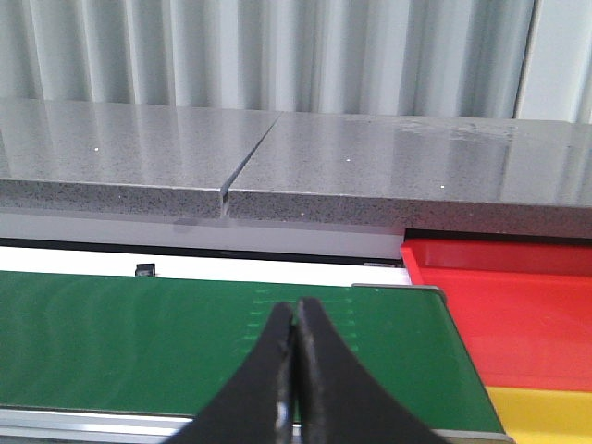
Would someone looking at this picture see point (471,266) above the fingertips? yes
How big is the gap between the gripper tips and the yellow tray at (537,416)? roughly 30.2 centimetres
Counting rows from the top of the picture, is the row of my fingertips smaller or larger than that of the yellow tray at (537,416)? smaller
